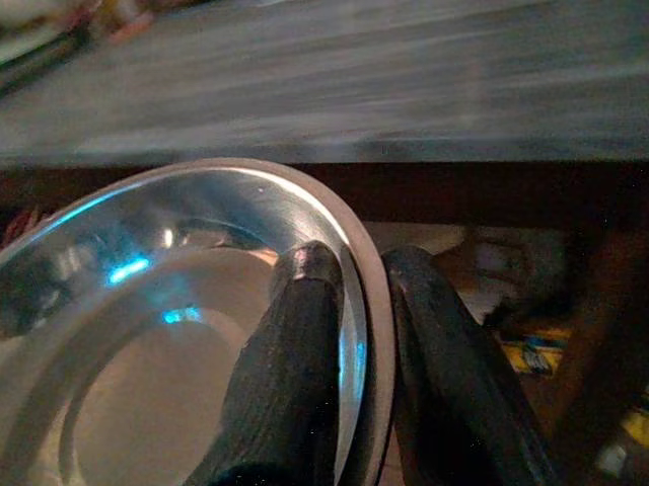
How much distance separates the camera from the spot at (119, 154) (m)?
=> 0.295
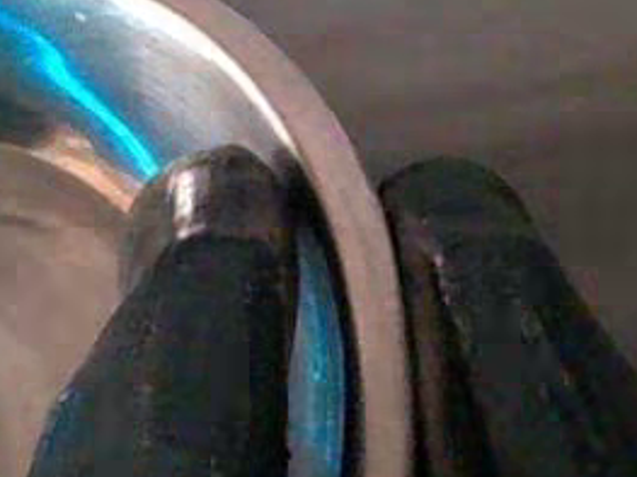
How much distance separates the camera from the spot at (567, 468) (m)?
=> 0.062
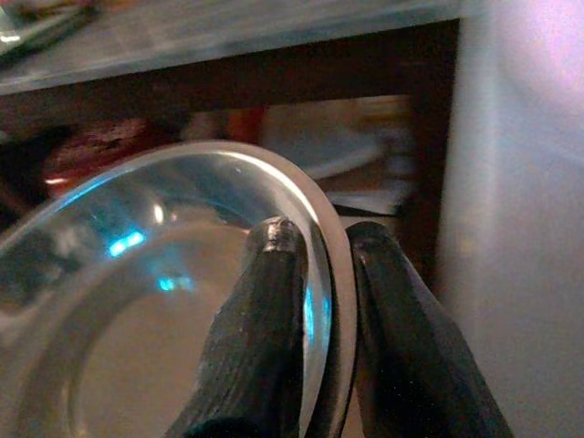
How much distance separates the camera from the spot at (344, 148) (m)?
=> 0.836
